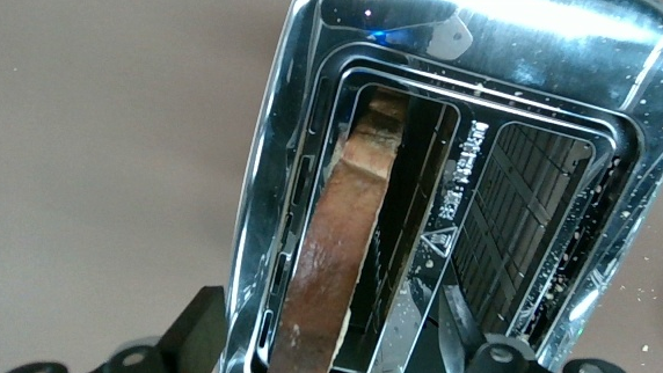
**To get my fingers lined up with the toaster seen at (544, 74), which way and how far do I move sideways? Reply in plain English.**
The lateral shift required before the jaws line up with the toaster is 7.2 centimeters right.

